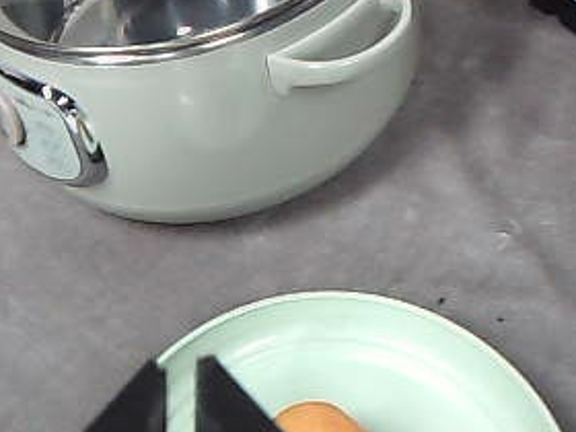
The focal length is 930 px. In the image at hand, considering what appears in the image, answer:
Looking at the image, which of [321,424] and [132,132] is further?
[132,132]

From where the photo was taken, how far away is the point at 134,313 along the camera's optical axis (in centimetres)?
48.6

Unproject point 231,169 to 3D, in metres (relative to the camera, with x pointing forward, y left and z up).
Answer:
(0.459, 0.028, 0.023)

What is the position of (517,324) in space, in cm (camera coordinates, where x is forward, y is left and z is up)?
(45.6, -10.6, -5.0)

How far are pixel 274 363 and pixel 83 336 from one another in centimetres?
10.7

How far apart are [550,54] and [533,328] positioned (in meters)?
0.189

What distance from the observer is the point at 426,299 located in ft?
1.544

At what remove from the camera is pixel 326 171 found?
0.491m

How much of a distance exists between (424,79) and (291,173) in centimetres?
13.6

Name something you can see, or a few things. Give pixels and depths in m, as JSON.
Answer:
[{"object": "green plate", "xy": [486, 418], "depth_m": 0.417}]

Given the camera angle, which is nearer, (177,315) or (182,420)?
(182,420)

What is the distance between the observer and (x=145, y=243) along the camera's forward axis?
51.4cm

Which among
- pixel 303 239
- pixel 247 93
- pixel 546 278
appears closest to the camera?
pixel 247 93

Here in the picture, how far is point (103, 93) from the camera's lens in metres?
0.423

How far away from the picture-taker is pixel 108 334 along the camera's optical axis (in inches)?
18.87

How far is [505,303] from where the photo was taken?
46.4cm

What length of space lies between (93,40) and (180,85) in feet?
0.454

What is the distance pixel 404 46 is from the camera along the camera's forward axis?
0.447 m
